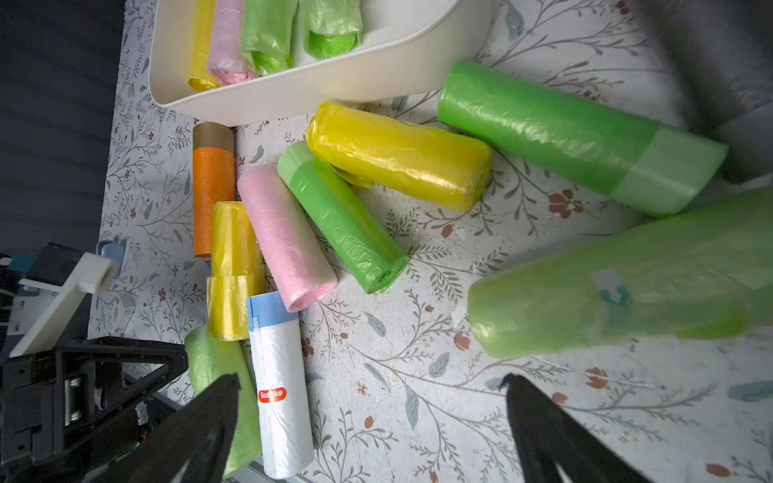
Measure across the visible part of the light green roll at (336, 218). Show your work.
Physical size ≈ 4.0 cm
Edge pixels: (321, 231), (359, 200)
Size in the image = √((359 − 321)² + (231 − 200)²) = 49 px
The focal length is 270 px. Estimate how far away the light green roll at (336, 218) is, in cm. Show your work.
Distance from the camera = focal length × physical size / size in the image = 270 × 4.0 / 49 = 22.0 cm
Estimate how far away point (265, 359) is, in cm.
24.1
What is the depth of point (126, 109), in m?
0.503
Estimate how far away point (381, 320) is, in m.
0.241
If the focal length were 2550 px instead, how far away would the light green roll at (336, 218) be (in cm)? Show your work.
Distance from the camera = focal length × physical size / size in the image = 2550 × 4.0 / 49 = 208.2 cm
